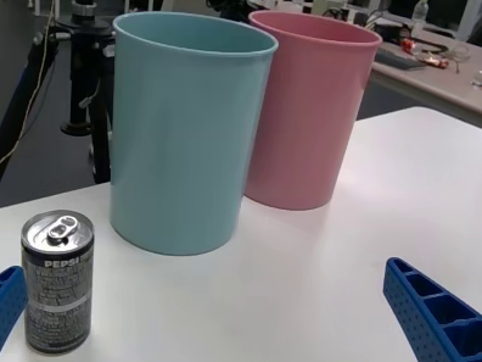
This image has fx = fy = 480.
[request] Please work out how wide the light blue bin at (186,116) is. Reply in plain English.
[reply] Maybe 14.1 centimeters.
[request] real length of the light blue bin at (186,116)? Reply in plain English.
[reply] That's around 26.5 centimeters.
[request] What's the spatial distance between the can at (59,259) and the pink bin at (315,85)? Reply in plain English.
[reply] Just about 33.6 centimeters.
